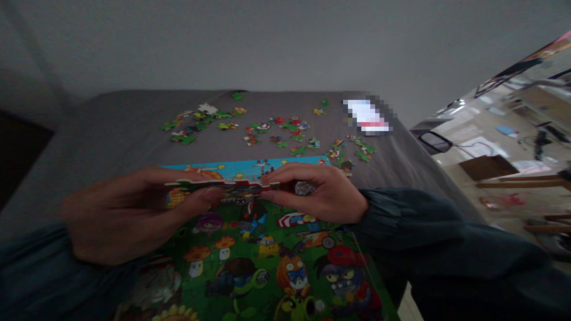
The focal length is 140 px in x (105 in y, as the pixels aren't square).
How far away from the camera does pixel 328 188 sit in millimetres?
142

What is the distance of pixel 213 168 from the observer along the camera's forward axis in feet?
0.790

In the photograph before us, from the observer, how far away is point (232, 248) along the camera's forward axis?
182mm

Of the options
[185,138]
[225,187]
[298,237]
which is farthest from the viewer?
[185,138]

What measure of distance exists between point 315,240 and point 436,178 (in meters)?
0.306

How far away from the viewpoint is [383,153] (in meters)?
0.318

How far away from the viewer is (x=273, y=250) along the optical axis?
7.35 inches

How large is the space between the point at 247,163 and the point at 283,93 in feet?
0.920

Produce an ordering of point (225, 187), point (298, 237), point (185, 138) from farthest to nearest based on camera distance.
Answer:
point (185, 138)
point (298, 237)
point (225, 187)

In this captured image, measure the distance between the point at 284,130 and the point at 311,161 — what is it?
112 mm

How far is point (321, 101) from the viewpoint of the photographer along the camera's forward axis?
38.2 centimetres

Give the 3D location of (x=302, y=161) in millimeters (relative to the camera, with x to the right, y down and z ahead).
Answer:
(24, 0, 276)

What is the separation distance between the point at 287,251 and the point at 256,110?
353mm

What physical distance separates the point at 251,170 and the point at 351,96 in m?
0.408

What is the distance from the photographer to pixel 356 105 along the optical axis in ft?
1.322

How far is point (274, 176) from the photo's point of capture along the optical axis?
15.3cm

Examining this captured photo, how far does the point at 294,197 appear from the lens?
5.72 inches

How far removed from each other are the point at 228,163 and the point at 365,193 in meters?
0.217

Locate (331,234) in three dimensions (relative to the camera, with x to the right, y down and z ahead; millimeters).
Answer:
(61, 142, 209)

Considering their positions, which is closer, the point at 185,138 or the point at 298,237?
the point at 298,237

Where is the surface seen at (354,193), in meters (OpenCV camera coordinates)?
(0.067, 0.045, 0.148)

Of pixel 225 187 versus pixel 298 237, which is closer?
pixel 225 187
